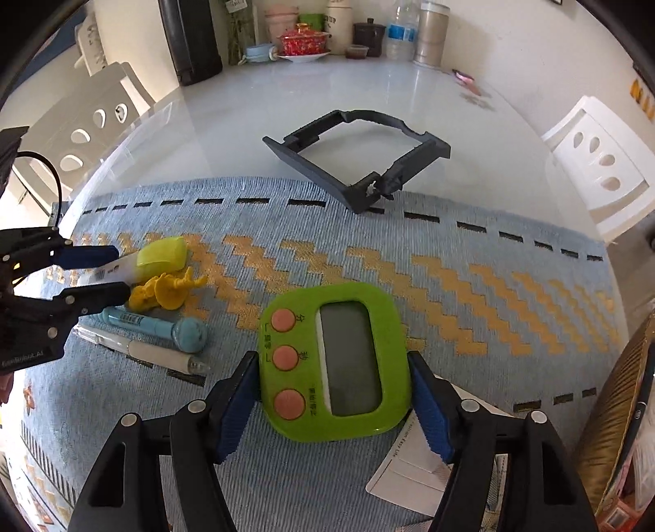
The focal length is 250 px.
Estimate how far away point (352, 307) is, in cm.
11.2
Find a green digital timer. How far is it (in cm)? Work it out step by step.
Pixel: (333, 359)
Edges: (259, 371), (405, 353)
Span in pixels = sqrt((405 - 259)**2 + (371 - 353)**2) = 147 px
Actual span ~ 6.2 cm
Distance = focal length * actual span / span in pixels = 250 * 6.2 / 147 = 10.5 cm
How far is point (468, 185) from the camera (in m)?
0.182
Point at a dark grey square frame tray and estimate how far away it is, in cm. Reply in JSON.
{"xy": [360, 159], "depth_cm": 19.3}
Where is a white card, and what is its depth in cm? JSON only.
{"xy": [414, 470], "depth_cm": 9.5}
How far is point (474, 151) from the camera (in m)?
0.212
